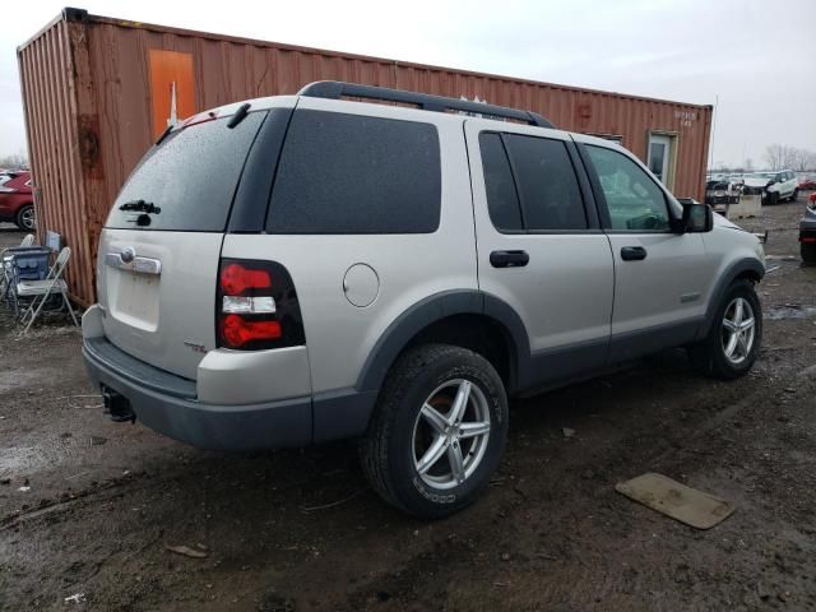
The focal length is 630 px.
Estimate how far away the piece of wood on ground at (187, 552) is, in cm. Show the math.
Edges: (168, 546), (207, 556)
True size ≈ 17.0 cm
Apparent size = √((207 − 168)² + (556 − 546)²) = 40 px
Depth = focal length × true size ÷ apparent size = 630 × 17.0 ÷ 40 = 267.8 cm
